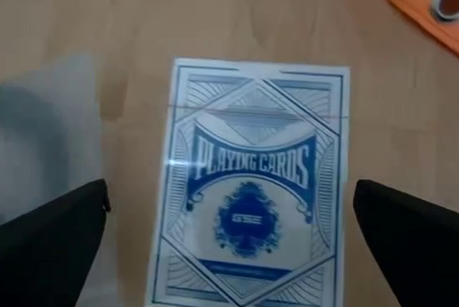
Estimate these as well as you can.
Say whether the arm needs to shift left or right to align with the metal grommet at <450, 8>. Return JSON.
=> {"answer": "right"}
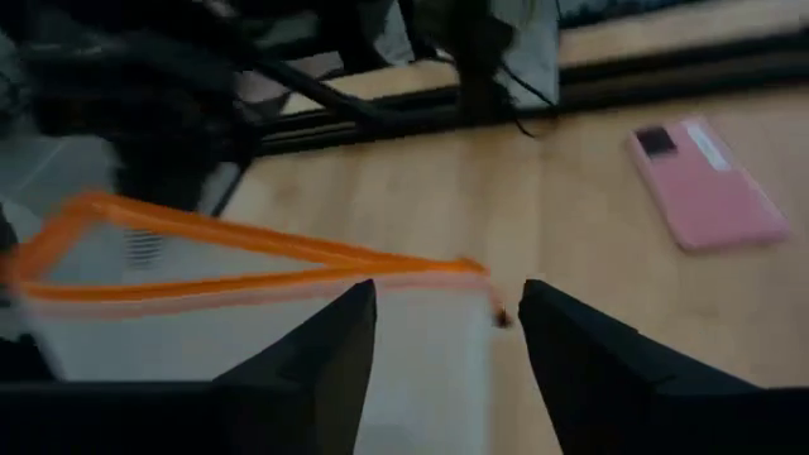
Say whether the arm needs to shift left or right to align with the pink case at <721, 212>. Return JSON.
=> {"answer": "right"}
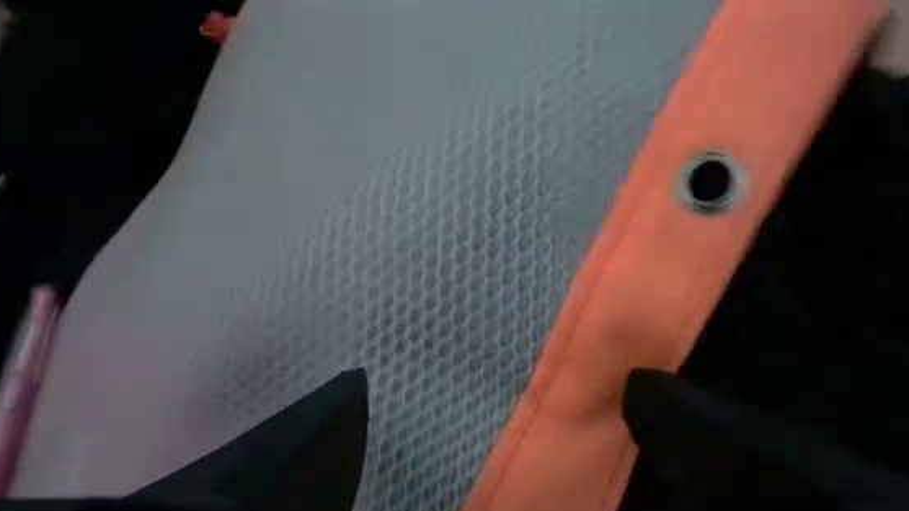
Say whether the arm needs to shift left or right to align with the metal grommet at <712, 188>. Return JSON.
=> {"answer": "right"}
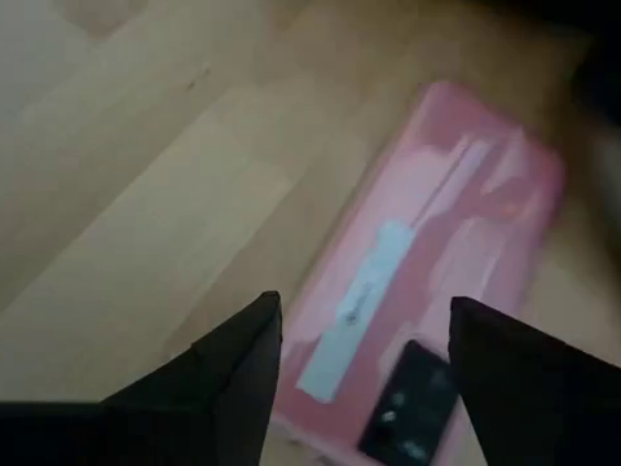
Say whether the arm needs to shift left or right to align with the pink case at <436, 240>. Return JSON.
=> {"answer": "right"}
